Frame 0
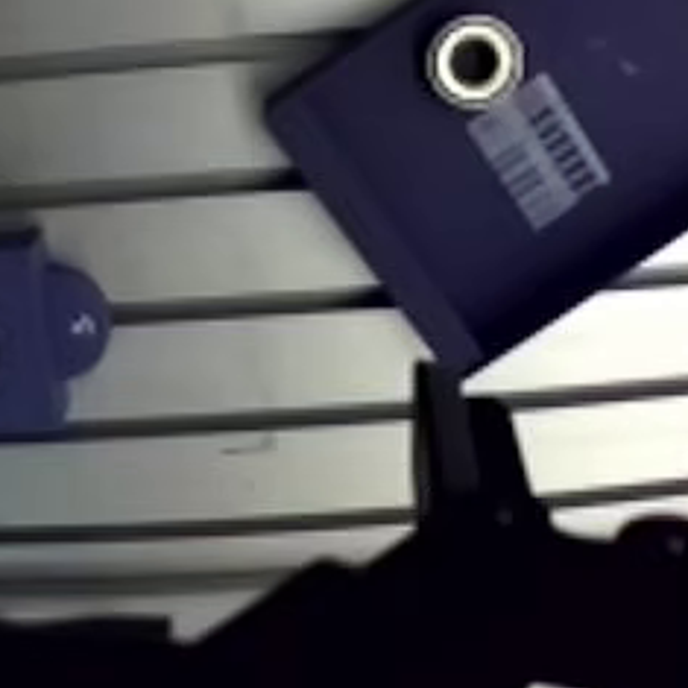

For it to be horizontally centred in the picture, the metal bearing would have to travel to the left.
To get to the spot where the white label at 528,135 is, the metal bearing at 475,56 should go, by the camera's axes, 2 cm right, 3 cm down and 1 cm forward.
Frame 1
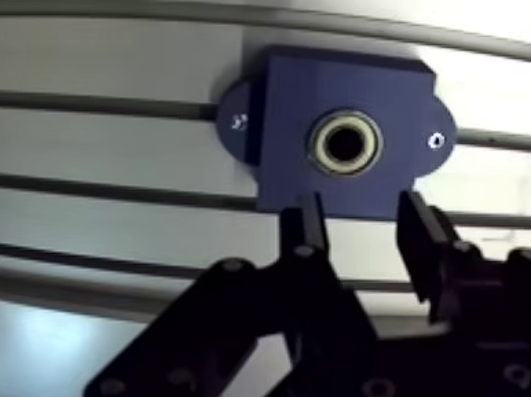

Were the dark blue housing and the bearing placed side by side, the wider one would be the dark blue housing.
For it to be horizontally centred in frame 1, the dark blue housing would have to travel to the left.
